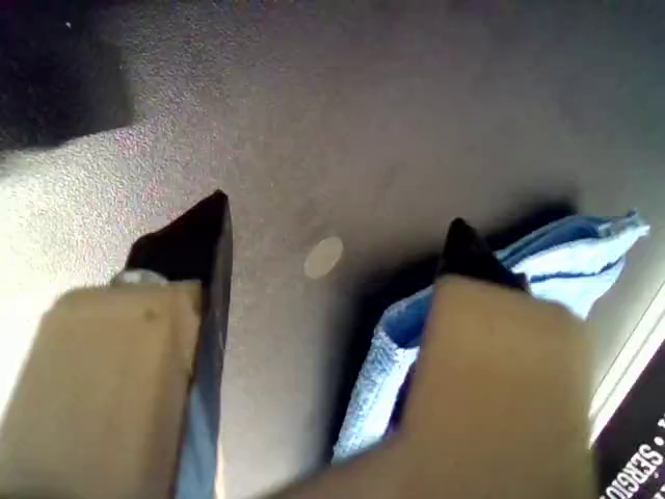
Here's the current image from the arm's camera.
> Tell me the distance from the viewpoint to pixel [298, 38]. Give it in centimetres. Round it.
13
